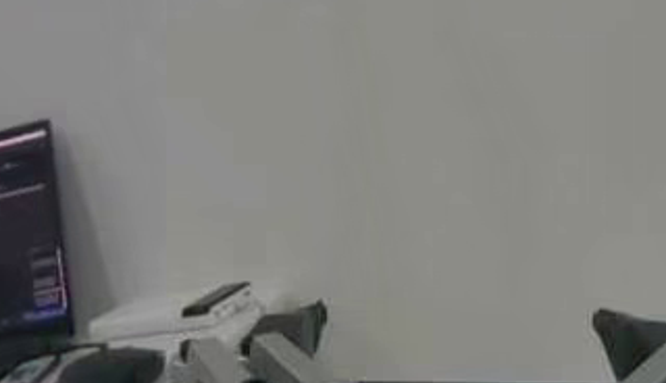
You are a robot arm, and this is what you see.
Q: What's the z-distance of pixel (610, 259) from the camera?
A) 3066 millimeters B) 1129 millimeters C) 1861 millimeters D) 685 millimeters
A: D
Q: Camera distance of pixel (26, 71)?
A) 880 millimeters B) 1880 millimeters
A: A
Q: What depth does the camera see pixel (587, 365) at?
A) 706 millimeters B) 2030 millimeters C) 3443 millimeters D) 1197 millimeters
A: A
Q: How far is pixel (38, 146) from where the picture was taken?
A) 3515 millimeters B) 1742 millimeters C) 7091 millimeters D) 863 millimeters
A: D
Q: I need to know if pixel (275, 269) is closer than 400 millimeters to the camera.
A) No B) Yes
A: A
